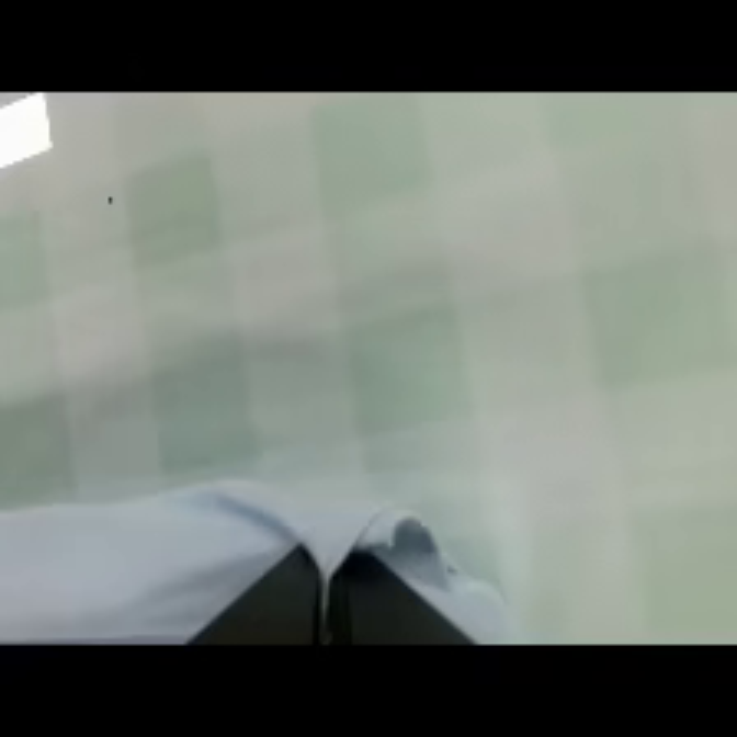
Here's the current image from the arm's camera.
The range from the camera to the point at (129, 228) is 29 centimeters.
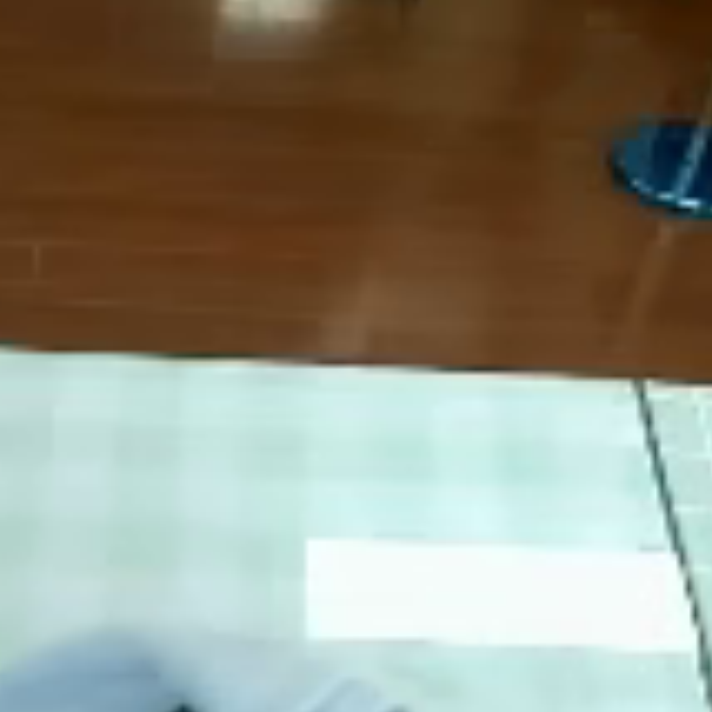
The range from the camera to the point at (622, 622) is 85 centimeters.
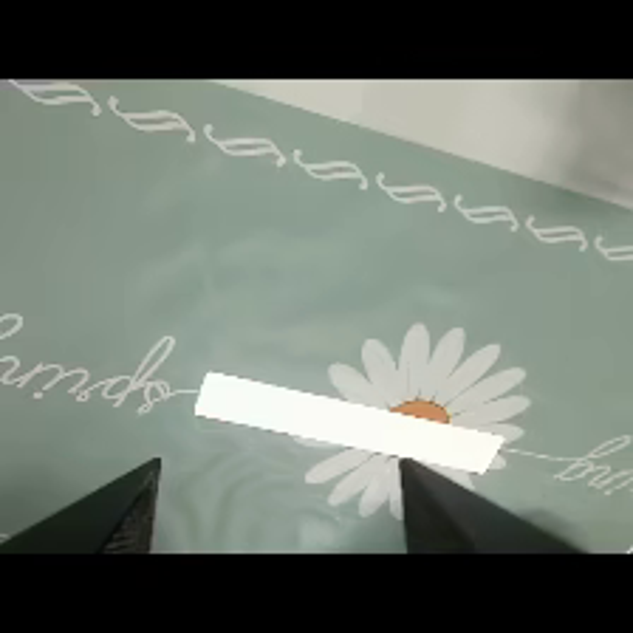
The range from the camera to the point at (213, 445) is 33 centimeters.
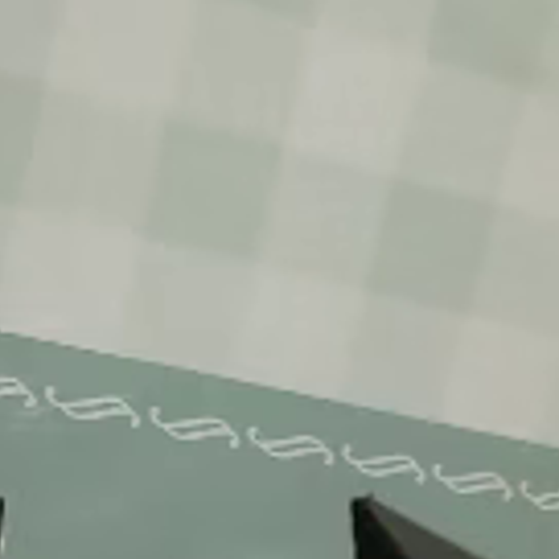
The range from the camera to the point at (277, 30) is 31 centimeters.
